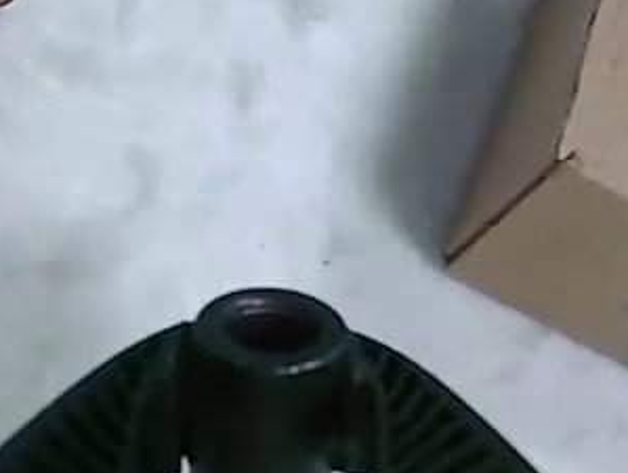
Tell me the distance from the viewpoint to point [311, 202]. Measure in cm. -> The depth is 20.4 cm.
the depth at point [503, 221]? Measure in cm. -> It's about 17.9 cm away.
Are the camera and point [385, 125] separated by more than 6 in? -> Yep.
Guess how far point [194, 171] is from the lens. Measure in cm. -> Roughly 20.0 cm from the viewpoint.
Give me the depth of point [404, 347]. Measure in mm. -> I'd say 195 mm.
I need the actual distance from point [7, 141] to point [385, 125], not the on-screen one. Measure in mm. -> Around 83 mm, point to point.
